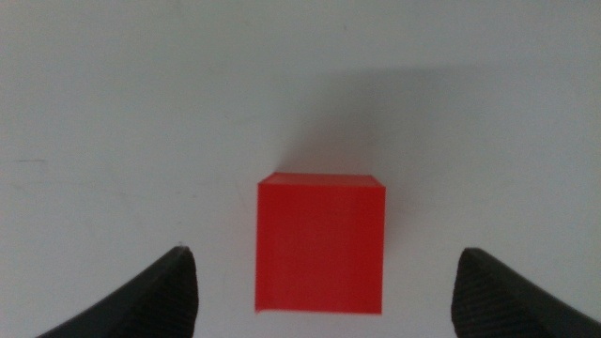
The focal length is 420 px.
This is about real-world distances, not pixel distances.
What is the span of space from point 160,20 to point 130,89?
0.037 m

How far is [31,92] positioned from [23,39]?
0.086 feet

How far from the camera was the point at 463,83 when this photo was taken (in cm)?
20.4

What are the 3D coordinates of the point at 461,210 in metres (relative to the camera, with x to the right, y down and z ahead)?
(0.079, 0.021, 0.210)

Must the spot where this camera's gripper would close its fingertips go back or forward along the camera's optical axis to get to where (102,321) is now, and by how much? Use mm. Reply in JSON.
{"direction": "back", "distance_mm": 41}

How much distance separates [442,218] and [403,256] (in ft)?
0.090

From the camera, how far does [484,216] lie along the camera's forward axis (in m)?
0.209

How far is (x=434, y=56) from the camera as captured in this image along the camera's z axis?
0.204m

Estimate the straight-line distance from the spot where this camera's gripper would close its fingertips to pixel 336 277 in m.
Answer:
0.049

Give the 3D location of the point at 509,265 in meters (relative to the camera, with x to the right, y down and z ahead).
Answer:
(0.103, 0.048, 0.211)

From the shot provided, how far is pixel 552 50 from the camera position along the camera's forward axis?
201 mm

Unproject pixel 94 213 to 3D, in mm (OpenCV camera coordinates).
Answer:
(-106, 23, 219)

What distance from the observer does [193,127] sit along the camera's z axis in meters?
0.212

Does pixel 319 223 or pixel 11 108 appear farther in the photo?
pixel 11 108

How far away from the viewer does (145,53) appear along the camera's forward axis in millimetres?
210

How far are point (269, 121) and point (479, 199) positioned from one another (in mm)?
110

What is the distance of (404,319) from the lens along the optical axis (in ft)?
0.711

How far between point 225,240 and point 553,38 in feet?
0.610

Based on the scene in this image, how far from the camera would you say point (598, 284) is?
20.9cm

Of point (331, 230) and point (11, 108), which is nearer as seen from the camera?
point (331, 230)

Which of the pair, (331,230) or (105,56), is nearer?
(331,230)

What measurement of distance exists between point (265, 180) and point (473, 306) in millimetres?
116

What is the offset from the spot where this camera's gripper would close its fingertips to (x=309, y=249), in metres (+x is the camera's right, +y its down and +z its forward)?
(-0.003, 0.000, 0.046)

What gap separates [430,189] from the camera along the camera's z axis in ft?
0.688

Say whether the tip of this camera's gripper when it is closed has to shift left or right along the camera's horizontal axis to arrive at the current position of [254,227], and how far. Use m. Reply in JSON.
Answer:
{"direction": "left", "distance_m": 0.030}
